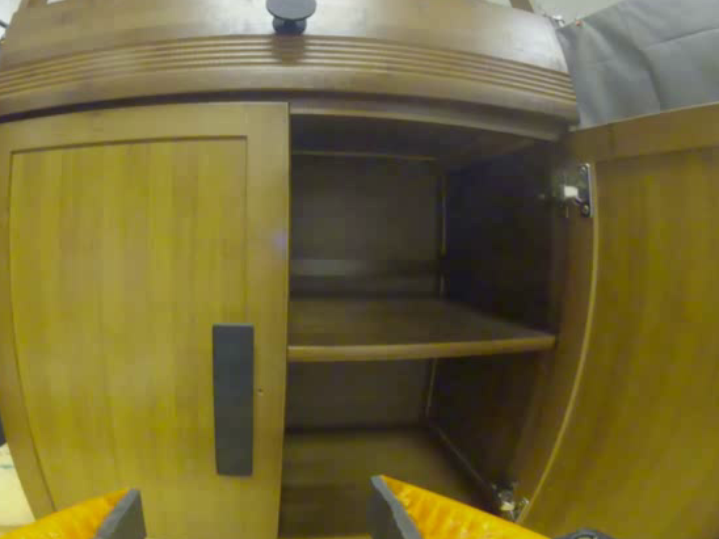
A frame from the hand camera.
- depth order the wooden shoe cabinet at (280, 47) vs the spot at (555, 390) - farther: the spot at (555, 390)
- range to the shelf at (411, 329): 43.0cm
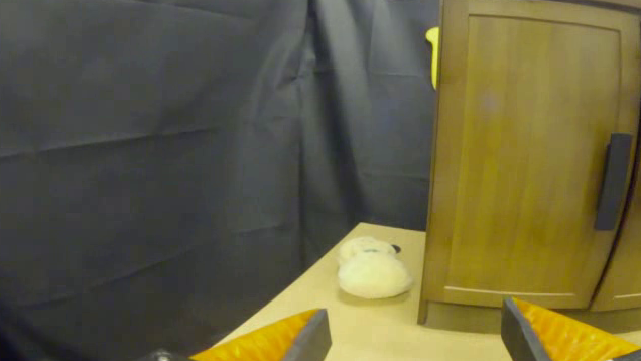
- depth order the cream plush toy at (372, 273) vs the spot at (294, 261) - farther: the spot at (294, 261)
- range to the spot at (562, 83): 31.1cm
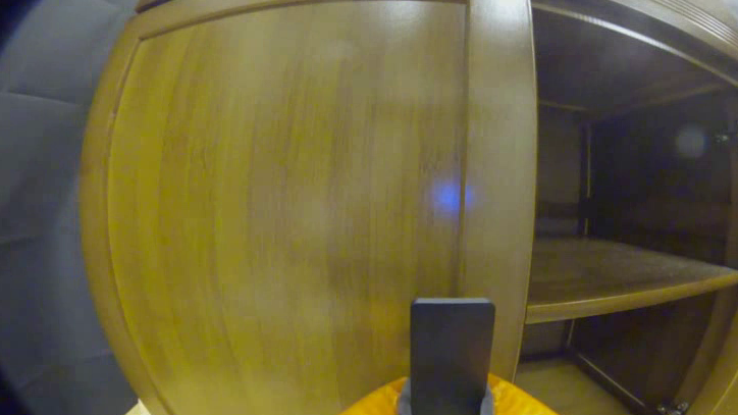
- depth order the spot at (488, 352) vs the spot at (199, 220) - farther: the spot at (199, 220)
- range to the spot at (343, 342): 15.8cm
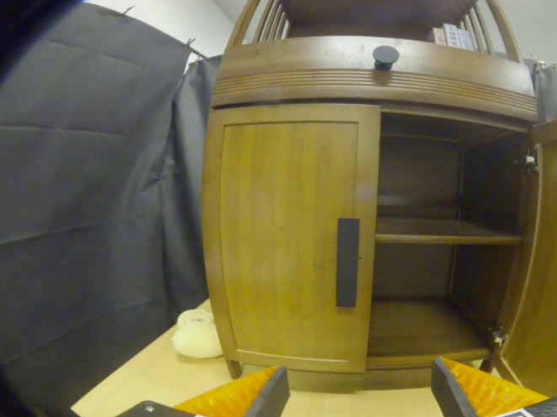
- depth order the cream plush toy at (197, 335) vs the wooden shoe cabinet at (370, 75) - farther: the cream plush toy
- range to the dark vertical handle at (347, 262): 36.7cm
